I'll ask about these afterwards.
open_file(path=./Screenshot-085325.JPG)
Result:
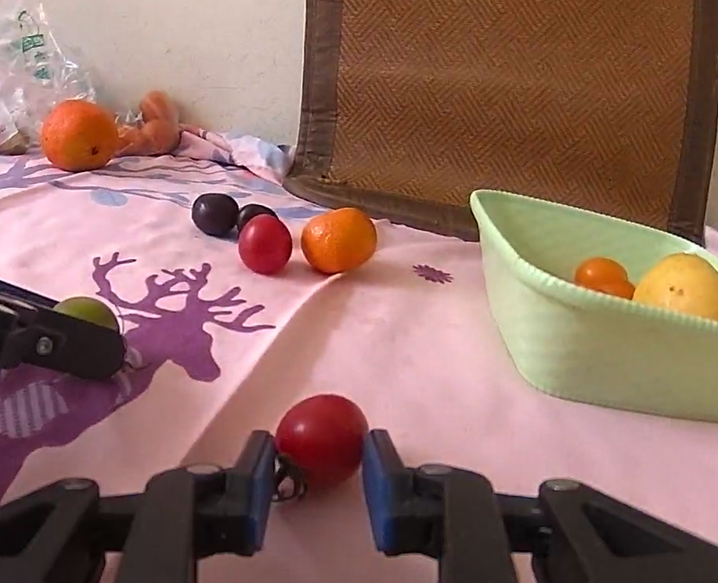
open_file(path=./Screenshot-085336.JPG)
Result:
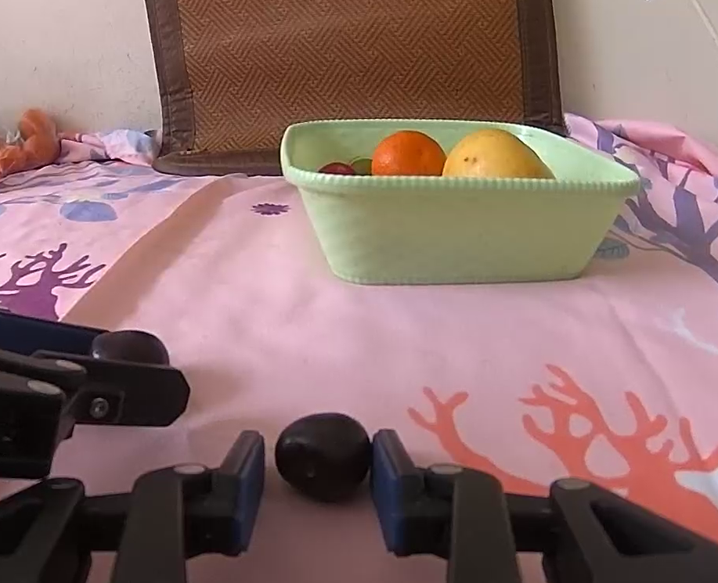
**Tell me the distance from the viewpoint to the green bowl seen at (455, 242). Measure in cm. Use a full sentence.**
Measured from the camera, the green bowl seen at (455, 242) is 25.3 centimetres away.

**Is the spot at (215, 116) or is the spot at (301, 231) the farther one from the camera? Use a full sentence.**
Of the spot at (215, 116) and the spot at (301, 231), the more distant from the viewpoint is the spot at (215, 116).

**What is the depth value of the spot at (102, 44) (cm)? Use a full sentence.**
The z-distance from the camera to the spot at (102, 44) is 54.5 centimetres.

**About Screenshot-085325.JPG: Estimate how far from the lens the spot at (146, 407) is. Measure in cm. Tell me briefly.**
The depth at the spot at (146, 407) is 18.6 centimetres.

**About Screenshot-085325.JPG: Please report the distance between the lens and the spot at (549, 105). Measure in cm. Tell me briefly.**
The spot at (549, 105) is at a depth of 47.4 centimetres.

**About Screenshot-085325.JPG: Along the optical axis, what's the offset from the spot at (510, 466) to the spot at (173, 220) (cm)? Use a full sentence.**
With the spot at (510, 466) set to zero depth, the spot at (173, 220) sits at 16.8 centimetres.

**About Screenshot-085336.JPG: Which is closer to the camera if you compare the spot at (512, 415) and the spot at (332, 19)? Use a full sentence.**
Between the spot at (512, 415) and the spot at (332, 19), the one closer to the camera is the spot at (512, 415).

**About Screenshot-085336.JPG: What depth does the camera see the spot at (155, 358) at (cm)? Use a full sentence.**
From where the picture was taken, the spot at (155, 358) is about 18.1 centimetres away.

